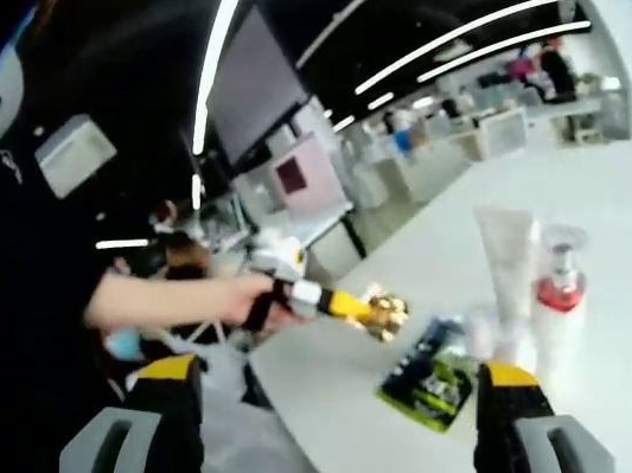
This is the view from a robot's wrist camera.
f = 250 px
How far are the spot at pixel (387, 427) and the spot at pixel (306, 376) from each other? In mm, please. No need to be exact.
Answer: 180
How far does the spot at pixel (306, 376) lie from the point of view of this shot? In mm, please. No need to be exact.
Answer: 367
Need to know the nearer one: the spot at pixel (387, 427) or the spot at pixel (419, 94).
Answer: spot at pixel (387, 427)
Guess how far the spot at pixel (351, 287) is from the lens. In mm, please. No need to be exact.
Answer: 569
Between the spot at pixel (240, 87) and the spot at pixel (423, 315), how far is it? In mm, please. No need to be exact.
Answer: 782
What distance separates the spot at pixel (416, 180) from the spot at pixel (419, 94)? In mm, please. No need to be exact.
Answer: 2670
